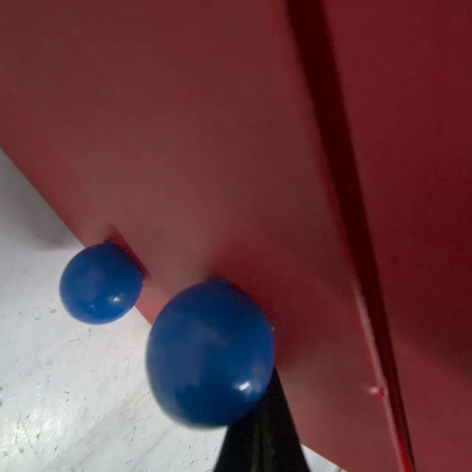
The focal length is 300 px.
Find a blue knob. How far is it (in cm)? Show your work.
Location: (101, 281)
Opposite edges: (78, 254), (122, 316)
Size in the image = sqrt((122 - 78)^2 + (316 - 254)^2) = 76 px
Real size: about 2.9 cm
Depth = focal length * real size / size in the image = 300 * 2.9 / 76 = 11.4 cm
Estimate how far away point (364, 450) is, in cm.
9.5
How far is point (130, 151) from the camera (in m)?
0.060
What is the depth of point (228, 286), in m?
0.073
